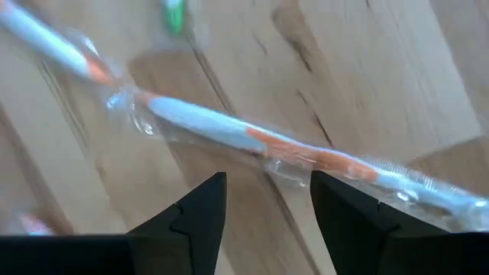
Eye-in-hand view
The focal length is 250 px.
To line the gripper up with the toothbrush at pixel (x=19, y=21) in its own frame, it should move 0.134 m left and 0.067 m up.
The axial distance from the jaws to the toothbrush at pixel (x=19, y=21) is 0.049 m.
